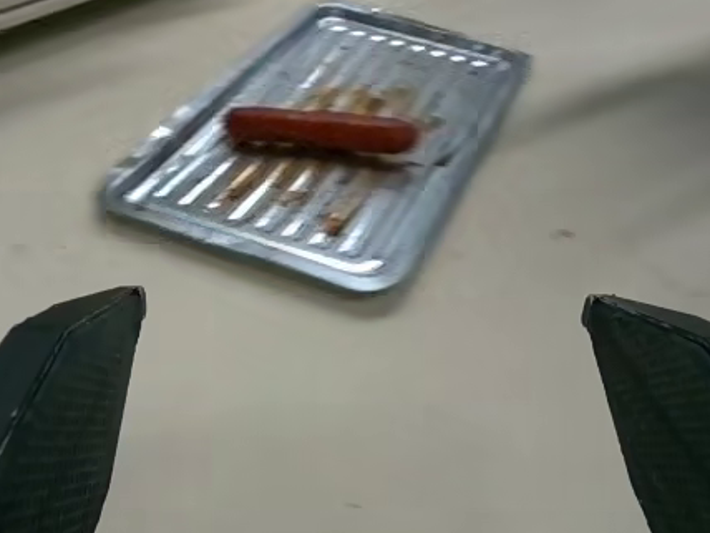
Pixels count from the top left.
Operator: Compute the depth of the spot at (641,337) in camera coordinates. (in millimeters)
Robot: 87 millimeters
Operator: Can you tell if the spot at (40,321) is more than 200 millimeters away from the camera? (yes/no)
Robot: no
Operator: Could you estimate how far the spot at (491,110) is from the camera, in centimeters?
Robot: 34.3 centimeters
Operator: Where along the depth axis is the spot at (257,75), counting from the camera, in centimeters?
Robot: 36.7 centimeters
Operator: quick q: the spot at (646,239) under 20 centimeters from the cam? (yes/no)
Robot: no
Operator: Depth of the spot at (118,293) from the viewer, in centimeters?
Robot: 9.3 centimeters
